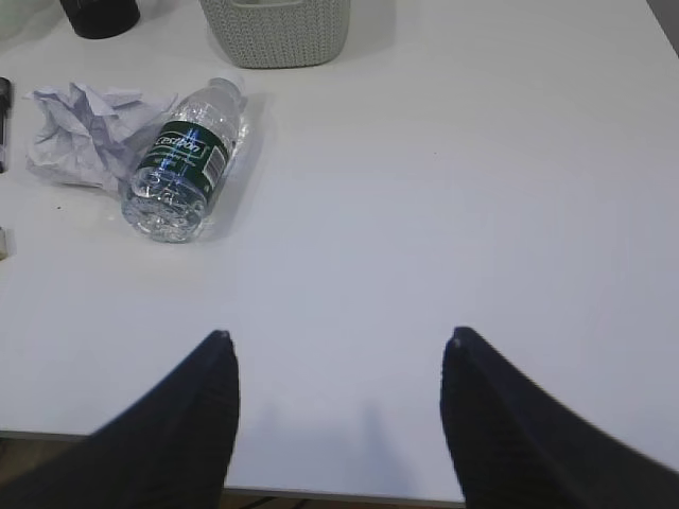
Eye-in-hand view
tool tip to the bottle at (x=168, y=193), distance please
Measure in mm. 296 mm
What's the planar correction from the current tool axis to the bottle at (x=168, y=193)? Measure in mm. Left 119 mm; down 59 mm
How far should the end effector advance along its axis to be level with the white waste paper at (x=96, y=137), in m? 0.303 m
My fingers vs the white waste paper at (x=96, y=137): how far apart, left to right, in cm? Left 17.9 cm
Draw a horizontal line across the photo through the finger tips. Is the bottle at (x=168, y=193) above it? Yes
